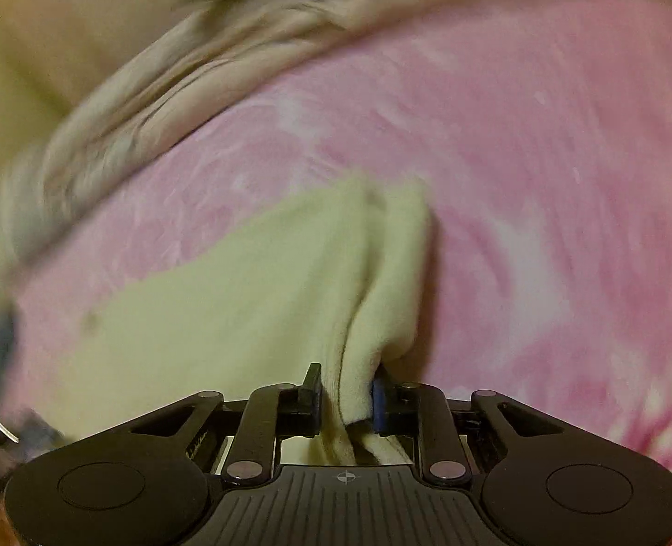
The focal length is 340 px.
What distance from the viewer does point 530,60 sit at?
0.754 ft

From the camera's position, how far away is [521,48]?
242 mm

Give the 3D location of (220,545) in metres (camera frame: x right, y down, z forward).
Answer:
(-0.017, 0.039, 0.037)

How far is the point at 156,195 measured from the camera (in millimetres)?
388

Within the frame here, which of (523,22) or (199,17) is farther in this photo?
(199,17)

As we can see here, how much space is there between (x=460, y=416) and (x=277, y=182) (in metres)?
0.25

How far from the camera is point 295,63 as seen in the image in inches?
15.96

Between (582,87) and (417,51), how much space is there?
0.586ft

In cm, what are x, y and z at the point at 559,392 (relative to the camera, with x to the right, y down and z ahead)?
(10.7, 5.6, 13.2)

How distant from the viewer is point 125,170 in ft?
1.64

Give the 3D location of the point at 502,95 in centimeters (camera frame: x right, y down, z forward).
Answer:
(12.9, -14.0, 22.2)

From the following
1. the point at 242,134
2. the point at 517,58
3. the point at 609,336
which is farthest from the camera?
the point at 242,134

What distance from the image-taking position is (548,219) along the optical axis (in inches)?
6.61

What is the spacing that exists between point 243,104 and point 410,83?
24.4 cm

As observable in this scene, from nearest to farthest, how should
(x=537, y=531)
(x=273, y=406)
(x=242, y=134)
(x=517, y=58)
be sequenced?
1. (x=537, y=531)
2. (x=273, y=406)
3. (x=517, y=58)
4. (x=242, y=134)

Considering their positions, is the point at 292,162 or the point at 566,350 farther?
the point at 292,162

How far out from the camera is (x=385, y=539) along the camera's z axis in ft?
0.13

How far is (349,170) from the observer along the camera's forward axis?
9.91 inches

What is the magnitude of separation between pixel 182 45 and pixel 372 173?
1.450 feet

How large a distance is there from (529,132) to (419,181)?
8.8 cm

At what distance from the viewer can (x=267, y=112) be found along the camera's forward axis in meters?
0.36

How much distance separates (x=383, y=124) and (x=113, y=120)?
557 millimetres
